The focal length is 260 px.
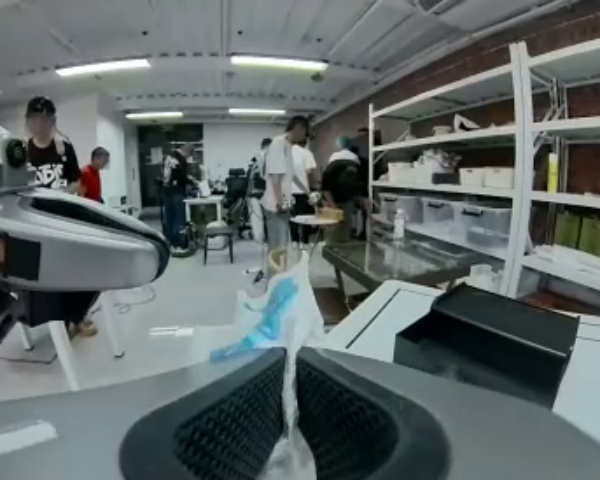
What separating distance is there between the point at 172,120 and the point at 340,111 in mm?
3693

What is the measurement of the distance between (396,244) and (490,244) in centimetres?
72.2

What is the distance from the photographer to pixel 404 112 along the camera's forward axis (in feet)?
9.098

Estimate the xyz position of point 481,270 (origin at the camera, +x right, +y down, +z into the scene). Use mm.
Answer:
(1449, 267, 1883)

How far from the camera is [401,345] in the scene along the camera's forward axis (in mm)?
389

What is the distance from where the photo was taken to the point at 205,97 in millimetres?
4831

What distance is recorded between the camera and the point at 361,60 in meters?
3.410

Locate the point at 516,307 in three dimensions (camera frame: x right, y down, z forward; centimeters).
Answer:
(40.2, 13.3, 41.0)

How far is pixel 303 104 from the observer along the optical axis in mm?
5284

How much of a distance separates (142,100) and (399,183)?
17.281 ft

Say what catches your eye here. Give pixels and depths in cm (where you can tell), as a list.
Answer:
- box (506, 340): 34.3 cm
- packet (279, 316)

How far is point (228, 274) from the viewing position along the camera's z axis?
2874mm

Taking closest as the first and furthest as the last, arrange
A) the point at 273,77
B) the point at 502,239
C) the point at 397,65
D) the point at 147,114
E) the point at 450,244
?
the point at 502,239 < the point at 450,244 < the point at 397,65 < the point at 273,77 < the point at 147,114

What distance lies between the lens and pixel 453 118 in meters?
2.506

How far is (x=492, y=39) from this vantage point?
181.1 cm

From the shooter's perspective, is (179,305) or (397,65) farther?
(397,65)

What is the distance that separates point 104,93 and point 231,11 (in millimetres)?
3589

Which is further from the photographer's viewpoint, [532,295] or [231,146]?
[231,146]
